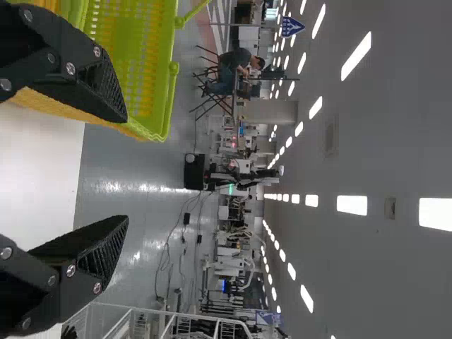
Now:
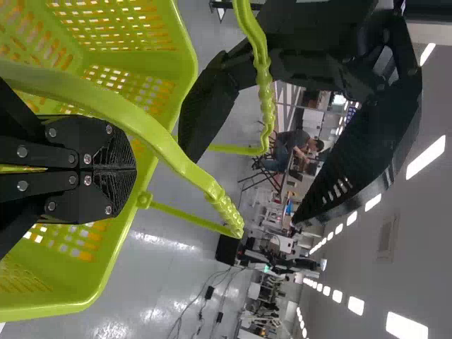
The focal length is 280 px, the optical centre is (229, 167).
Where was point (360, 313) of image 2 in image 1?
[316, 205]
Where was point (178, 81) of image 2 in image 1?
out of view
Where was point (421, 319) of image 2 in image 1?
[362, 192]
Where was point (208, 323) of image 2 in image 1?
[191, 244]
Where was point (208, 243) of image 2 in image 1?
[176, 174]
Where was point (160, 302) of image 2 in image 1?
[147, 231]
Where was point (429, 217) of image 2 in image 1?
[362, 110]
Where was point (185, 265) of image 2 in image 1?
[160, 196]
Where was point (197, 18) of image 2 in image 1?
out of view
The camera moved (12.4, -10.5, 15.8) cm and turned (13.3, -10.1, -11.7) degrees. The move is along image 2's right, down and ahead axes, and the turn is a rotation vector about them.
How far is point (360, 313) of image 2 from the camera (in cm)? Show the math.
In image 1: (316, 205)
Lens distortion: small
With the camera's turn undone = (316, 205) rotated by (-13.3, 10.1, 11.7) degrees = (364, 306)
Parallax in y = 306 - 313 = -7 px, too small to triangulate
Depth by eye ≈ 530.7 cm
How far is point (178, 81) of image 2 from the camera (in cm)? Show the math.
In image 1: out of view, so can't triangulate
Depth by eye ≈ 40.6 cm
